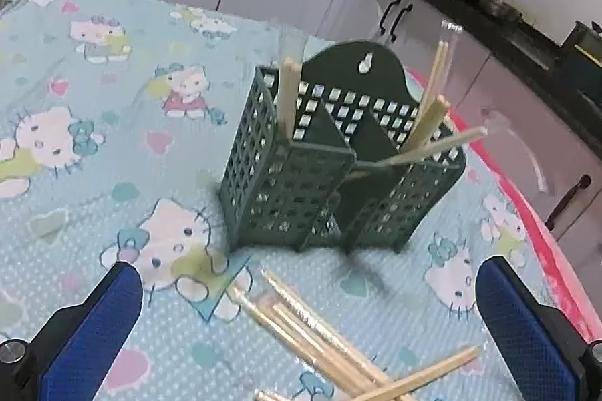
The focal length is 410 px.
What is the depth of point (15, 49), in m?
0.389
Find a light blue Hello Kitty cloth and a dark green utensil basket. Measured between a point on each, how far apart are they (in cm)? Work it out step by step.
Light blue Hello Kitty cloth: at (71, 145), depth ≈ 32.2 cm
Dark green utensil basket: at (316, 187), depth ≈ 29.7 cm
Gap across the image ≈ 21.6 cm
Depth gap = 32.2 − 29.7 = 2.5 cm
Distance = √(gap across the image² + depth gap²) = √(21.6² + 2.5²) = 21.7 cm
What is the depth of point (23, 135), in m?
0.304
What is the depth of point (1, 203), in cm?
24.5
